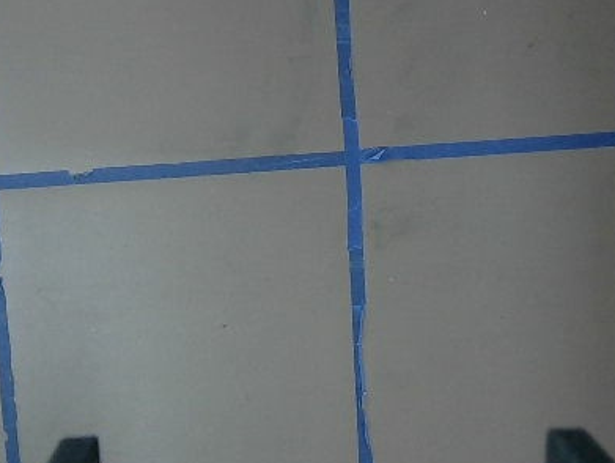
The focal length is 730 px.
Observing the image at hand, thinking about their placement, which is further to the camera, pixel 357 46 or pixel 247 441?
pixel 247 441

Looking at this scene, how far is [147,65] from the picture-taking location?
470 mm

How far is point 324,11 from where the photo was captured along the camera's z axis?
1.558 feet

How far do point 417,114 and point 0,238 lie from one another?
0.29 meters

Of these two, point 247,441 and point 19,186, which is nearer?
point 19,186

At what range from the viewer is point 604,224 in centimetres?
51.2

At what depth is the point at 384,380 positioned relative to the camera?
51.6 cm

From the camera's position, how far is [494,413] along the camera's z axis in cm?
52.6

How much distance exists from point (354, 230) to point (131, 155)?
0.520 ft

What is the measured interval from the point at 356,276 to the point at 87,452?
371 millimetres

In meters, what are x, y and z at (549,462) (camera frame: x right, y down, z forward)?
(0.048, 0.045, 0.150)

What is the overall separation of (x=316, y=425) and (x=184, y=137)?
0.22m

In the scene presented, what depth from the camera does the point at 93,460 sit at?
0.465ft

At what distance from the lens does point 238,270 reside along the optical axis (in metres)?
0.50

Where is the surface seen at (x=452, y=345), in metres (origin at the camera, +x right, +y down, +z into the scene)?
(0.099, 0.078, 0.516)

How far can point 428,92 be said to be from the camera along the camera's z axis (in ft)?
1.60

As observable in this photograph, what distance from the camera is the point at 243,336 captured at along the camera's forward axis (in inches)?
19.81

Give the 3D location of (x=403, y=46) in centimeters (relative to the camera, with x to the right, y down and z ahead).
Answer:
(6.4, -12.3, 48.3)

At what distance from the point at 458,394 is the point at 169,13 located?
1.069 ft

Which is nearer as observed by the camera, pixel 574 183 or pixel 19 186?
pixel 19 186

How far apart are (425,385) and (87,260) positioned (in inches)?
9.73
